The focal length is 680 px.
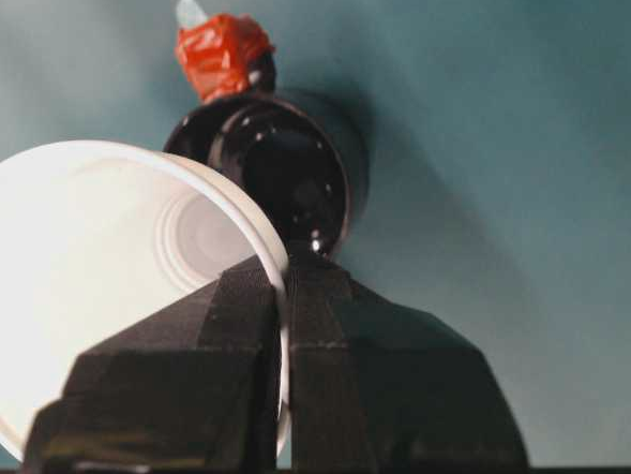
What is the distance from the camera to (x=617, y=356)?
0.960 feet

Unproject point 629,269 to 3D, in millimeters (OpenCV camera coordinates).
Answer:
(135, 14, 284)

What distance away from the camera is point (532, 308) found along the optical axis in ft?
0.972

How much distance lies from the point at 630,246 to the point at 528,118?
70mm

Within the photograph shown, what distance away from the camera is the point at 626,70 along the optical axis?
269 millimetres

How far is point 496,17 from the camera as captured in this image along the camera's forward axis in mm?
275

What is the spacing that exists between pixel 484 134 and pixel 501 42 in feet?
0.124

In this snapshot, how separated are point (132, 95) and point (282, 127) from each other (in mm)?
78

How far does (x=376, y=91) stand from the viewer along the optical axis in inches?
11.48

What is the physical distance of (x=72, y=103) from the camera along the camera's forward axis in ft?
1.060

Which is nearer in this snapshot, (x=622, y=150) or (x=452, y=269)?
(x=622, y=150)

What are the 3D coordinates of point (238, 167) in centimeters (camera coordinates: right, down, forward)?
(-3.4, -3.0, 29.8)

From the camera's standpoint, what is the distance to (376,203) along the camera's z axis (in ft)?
0.990

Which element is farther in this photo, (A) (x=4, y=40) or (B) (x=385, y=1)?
(A) (x=4, y=40)

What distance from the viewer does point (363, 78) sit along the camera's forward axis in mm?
292

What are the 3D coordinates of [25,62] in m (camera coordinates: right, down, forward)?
(-0.139, -0.084, 0.324)

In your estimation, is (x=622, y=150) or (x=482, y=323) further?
(x=482, y=323)

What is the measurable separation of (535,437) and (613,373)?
47 mm

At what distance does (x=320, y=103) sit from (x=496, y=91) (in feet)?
0.242

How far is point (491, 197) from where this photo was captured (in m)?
0.290

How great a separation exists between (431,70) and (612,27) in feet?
0.239
